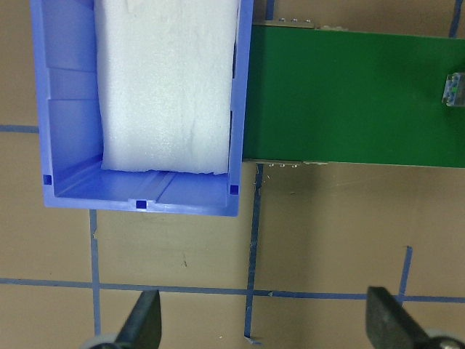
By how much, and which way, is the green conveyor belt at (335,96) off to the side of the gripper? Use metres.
0.102m right.
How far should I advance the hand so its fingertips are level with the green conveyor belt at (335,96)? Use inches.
Around 9.7in.
